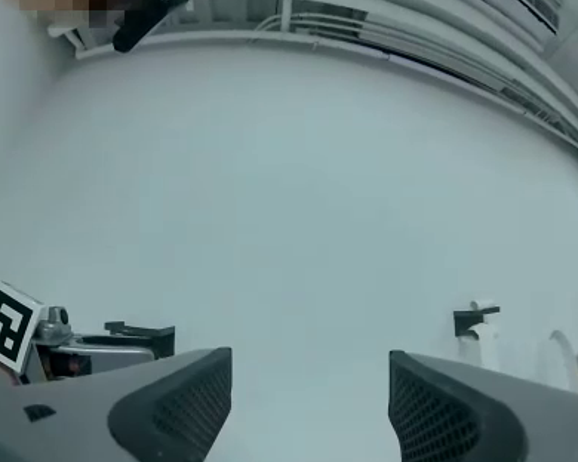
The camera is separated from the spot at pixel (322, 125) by 90.4 centimetres.
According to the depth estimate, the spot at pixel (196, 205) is 73.9 centimetres from the camera.
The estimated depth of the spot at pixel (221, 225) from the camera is 72.1 centimetres.
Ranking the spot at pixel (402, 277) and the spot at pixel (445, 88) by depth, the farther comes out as the spot at pixel (445, 88).
